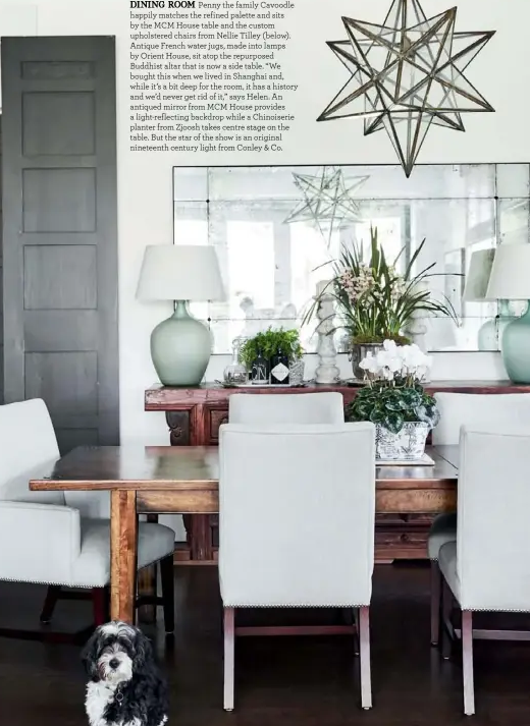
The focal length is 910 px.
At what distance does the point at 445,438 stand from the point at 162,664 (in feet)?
4.75

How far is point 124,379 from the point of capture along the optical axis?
4.83 m

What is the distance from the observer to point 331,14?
15.7 feet

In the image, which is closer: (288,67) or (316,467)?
(316,467)

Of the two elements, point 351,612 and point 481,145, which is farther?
point 481,145

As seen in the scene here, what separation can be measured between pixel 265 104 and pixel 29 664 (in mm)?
3054

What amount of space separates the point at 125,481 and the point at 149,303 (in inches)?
85.1

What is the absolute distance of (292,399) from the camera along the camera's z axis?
3.82m

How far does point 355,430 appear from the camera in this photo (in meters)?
2.61

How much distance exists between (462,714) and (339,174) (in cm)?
295

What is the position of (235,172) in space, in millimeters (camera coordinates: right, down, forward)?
(-154, -1006, 4801)

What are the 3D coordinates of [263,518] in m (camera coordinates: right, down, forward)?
(0.00, 0.46, 2.65)

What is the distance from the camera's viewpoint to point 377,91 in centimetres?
286

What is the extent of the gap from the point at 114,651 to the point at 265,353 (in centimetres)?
249

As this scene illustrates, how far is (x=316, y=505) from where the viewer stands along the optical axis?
2643 mm

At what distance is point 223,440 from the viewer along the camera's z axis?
103 inches

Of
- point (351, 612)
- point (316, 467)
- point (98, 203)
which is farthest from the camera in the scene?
point (98, 203)

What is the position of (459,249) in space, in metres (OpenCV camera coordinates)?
(1.02, -0.60, 4.82)

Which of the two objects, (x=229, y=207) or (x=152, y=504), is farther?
(x=229, y=207)

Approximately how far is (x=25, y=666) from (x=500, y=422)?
2.01 meters

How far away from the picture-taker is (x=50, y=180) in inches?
187

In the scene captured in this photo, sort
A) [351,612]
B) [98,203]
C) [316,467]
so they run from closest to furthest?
[316,467], [351,612], [98,203]

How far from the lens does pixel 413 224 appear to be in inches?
190
